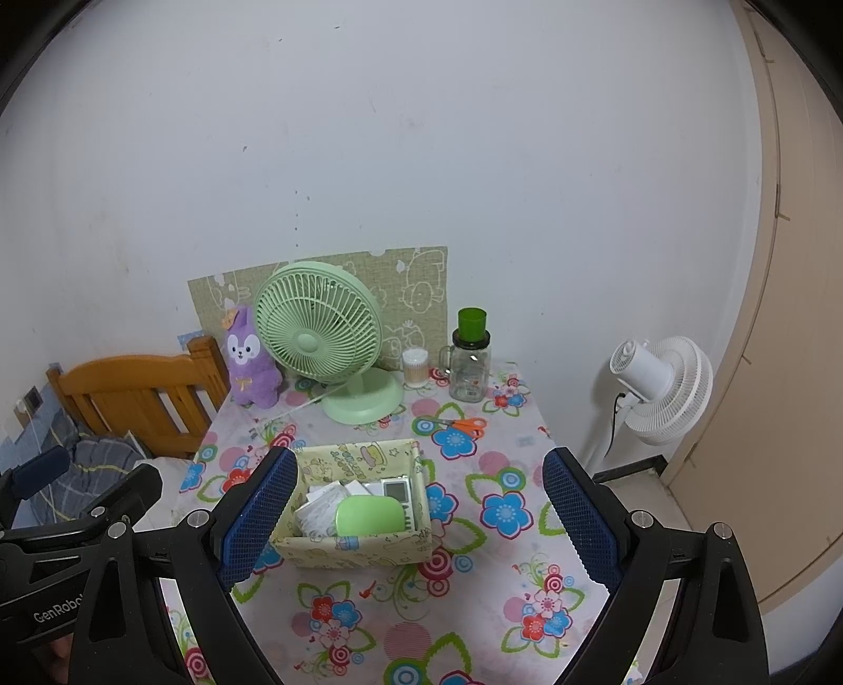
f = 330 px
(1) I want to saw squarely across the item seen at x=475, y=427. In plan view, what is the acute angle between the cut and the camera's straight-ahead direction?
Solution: 20 deg.
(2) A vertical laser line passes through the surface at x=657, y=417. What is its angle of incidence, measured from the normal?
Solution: 63 deg.
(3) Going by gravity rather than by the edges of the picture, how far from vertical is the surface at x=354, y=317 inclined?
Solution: 7 deg.
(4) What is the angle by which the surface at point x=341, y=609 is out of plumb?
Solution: 90 deg.
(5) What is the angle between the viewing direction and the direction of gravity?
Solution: 60 deg.
